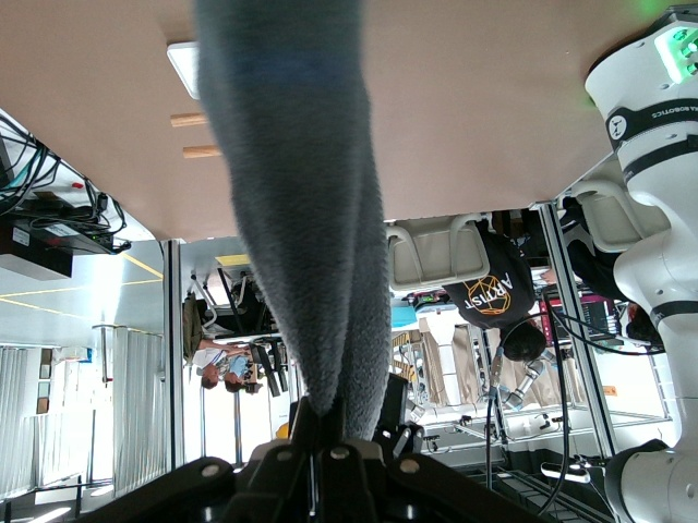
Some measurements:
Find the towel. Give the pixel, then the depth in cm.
(296,185), 15.6 centimetres

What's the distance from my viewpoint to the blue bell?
I can't spot any blue bell.

